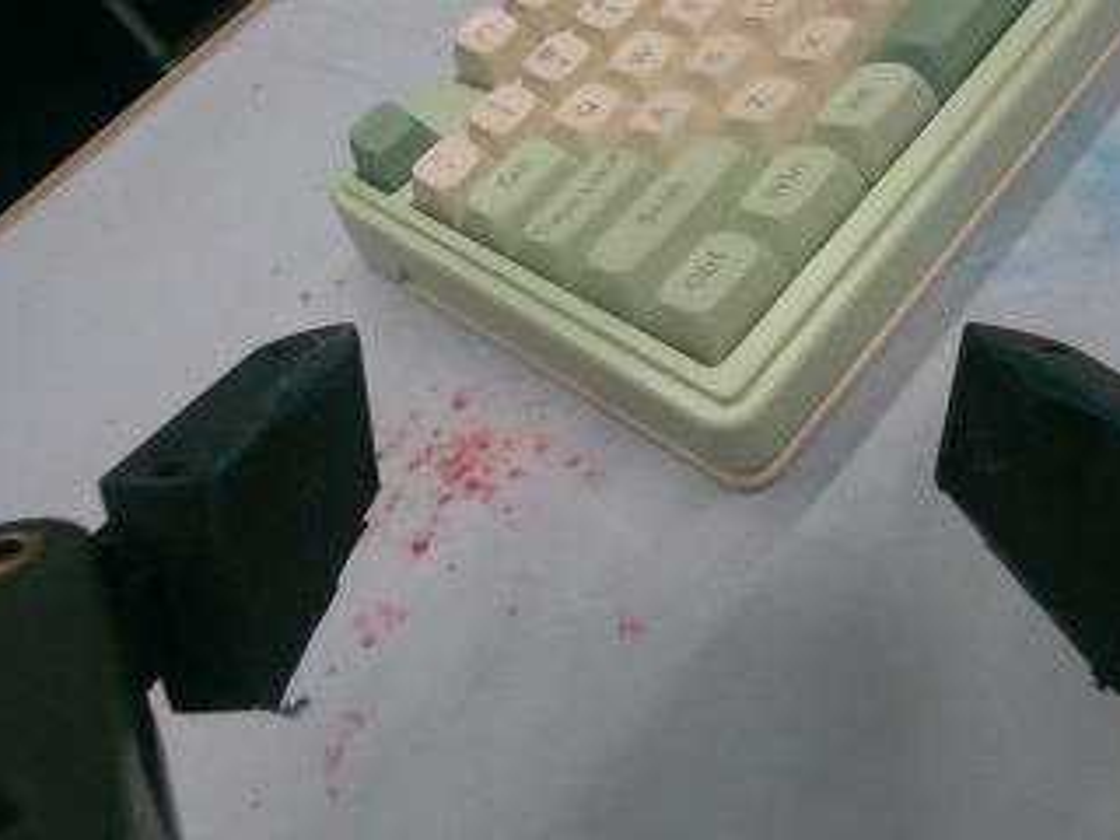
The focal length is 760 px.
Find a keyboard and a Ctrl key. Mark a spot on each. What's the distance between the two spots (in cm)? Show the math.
Keyboard: pixel (677, 190), depth ≈ 14.4 cm
Ctrl key: pixel (390, 138), depth ≈ 18.2 cm
Offset in the image plane ≈ 7.0 cm
Depth offset = 18.2 − 14.4 = 3.8 cm
Straight-line distance = √(offset in the image plane² + depth offset²) = √(7.0² + 3.8²) = 8.0 cm
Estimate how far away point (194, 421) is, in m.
0.077
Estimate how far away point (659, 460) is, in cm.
14.9
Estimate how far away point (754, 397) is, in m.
0.125
